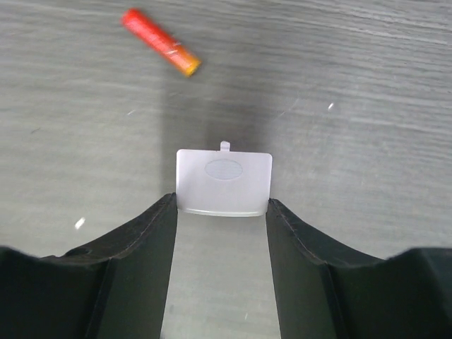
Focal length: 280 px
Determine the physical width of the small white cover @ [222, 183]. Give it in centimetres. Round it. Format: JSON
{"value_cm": 5}
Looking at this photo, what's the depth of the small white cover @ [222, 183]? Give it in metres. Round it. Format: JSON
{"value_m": 0.14}
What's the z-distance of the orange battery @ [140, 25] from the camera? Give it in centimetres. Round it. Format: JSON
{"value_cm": 14}
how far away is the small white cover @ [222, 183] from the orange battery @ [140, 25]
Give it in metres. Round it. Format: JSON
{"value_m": 0.09}
